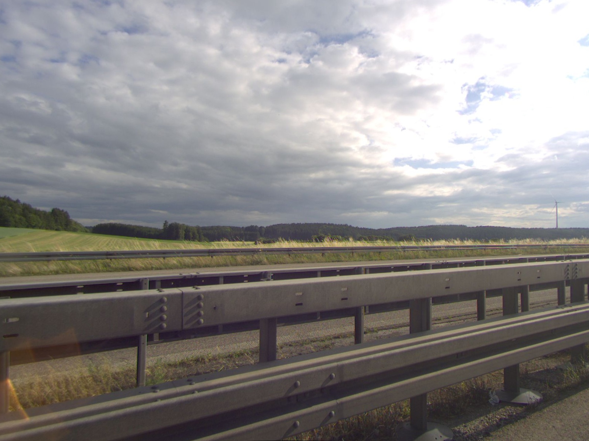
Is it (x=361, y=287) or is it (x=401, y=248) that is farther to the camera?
(x=401, y=248)

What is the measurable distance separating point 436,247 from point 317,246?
9.31m

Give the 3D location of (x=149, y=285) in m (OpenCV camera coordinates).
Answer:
(-3.88, 1.68, 9.68)

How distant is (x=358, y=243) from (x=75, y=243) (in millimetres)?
14286

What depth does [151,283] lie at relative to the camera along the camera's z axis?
9.97 meters

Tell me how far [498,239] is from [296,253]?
17.6 meters

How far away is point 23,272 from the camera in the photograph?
12094 millimetres

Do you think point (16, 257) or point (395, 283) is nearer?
point (395, 283)

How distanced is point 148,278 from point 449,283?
29.8 feet

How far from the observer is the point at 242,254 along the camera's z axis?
55.3ft

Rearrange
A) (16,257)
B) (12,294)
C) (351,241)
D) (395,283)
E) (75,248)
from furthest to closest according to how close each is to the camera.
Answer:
(351,241) → (75,248) → (16,257) → (395,283) → (12,294)

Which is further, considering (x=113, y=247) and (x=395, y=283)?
(x=113, y=247)

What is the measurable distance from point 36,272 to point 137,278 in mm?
4368

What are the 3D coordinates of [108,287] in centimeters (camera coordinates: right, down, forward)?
(-476, 166, 928)

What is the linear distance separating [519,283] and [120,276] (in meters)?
10.6

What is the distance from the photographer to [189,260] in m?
15.4

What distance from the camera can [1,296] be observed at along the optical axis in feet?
26.5

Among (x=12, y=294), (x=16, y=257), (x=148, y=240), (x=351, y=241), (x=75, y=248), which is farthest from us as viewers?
(x=351, y=241)

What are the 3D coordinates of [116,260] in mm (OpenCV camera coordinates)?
(-6953, 1523, 14161)

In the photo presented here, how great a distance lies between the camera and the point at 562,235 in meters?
34.1

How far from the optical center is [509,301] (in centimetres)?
851

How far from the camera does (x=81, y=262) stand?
1343cm

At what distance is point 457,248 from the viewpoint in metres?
24.2
